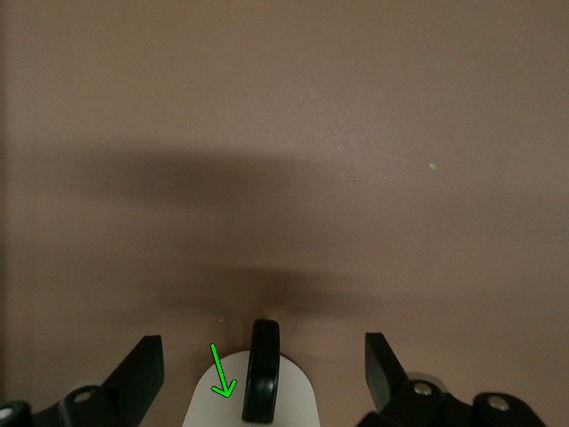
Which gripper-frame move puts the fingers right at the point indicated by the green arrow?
Left 2.4 cm, down 5.0 cm, forward 3.1 cm.
